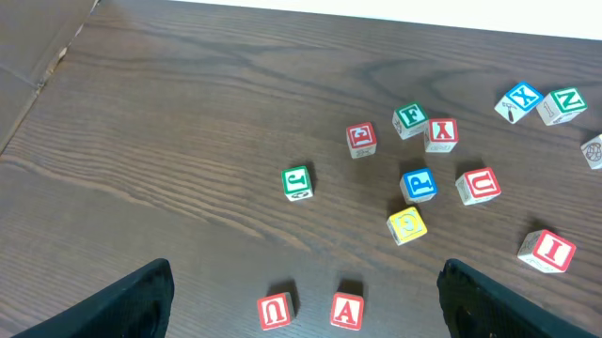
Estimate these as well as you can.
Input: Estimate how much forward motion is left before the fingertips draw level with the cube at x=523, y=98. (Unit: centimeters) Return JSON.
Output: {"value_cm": 27.9}
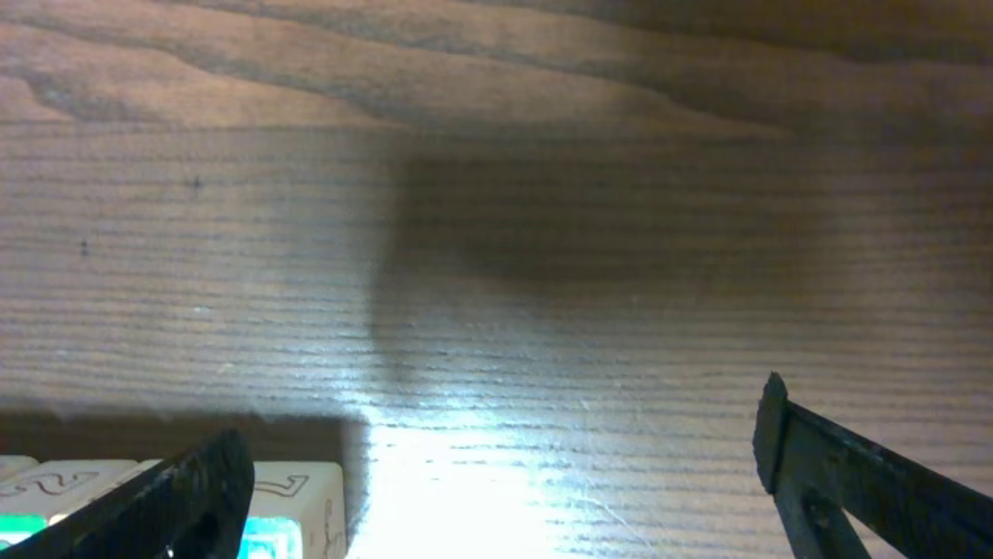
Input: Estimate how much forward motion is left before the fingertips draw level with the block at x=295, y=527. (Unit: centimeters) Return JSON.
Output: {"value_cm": 1.0}
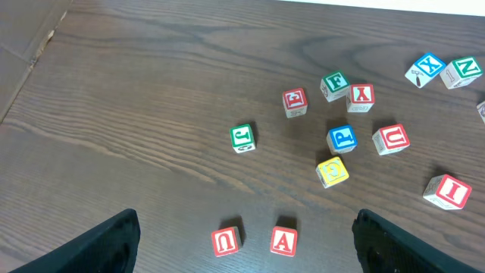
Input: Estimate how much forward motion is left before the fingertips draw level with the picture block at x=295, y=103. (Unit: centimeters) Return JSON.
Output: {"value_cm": 26.9}
